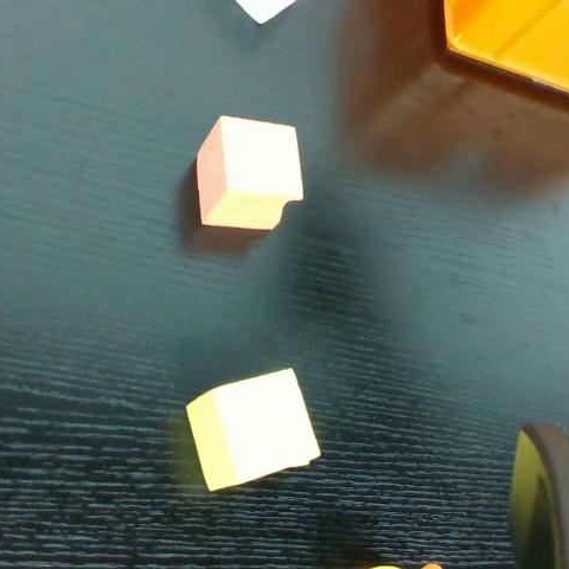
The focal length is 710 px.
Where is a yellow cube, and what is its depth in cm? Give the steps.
Location: (251, 423)
Opposite edges: (196, 445), (306, 412)
Size in the image = sqrt((306 - 196)^2 + (445 - 412)^2) = 115 px
Physical size ≈ 4.8 cm
Distance from the camera = focal length * physical size / size in the image = 710 * 4.8 / 115 = 29.6 cm
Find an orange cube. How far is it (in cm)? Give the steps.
Location: (248, 159)
Opposite edges: (250, 120), (250, 228)
Size in the image = 228 - 120 = 108 px
Physical size ≈ 5.2 cm
Distance from the camera = focal length * physical size / size in the image = 710 * 5.2 / 108 = 34.2 cm
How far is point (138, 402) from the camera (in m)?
0.299
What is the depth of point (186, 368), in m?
0.314
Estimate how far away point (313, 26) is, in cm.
42.1
